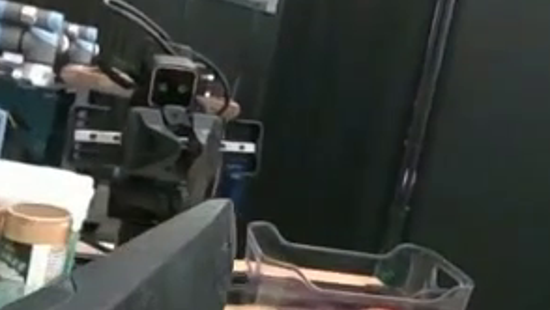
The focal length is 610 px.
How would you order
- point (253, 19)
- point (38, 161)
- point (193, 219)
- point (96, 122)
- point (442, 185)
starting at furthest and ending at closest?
point (253, 19) > point (38, 161) > point (442, 185) > point (96, 122) > point (193, 219)

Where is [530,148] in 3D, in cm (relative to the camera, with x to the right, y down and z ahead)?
(64.9, -1.5, 146.7)

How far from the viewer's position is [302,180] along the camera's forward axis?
1688mm

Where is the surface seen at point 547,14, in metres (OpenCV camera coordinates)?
(0.682, -0.354, 1.423)

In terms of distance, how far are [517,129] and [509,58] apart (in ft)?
0.594

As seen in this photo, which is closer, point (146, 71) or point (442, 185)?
point (146, 71)

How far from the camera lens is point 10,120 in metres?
2.686

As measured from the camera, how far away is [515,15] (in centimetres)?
143.3

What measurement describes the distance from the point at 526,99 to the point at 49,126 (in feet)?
6.663

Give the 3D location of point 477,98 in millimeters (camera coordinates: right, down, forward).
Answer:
(511, -143, 1466)

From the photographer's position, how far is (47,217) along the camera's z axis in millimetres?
604

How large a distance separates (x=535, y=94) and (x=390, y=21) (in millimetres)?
420

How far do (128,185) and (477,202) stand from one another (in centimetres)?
102.5

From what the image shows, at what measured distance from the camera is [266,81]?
178.7 cm

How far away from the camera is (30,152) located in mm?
2736

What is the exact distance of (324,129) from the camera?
1.658 m

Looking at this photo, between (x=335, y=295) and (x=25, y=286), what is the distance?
29.4 centimetres

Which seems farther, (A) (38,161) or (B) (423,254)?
(A) (38,161)

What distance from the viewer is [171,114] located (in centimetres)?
62.0

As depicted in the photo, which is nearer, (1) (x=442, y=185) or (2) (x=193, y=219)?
(2) (x=193, y=219)

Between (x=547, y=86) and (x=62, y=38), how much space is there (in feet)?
7.357

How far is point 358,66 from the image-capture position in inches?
63.20

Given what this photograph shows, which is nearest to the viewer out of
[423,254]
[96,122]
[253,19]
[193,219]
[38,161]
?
[193,219]
